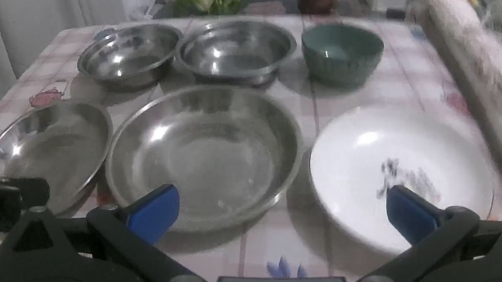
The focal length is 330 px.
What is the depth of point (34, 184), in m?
0.142
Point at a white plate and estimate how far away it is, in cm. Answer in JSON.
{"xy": [348, 153], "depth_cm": 32.8}
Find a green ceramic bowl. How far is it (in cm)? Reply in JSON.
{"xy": [334, 61], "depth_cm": 40.5}
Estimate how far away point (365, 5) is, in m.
2.058
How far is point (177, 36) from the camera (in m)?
0.467
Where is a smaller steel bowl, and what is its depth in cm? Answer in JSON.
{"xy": [130, 59], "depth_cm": 48.8}
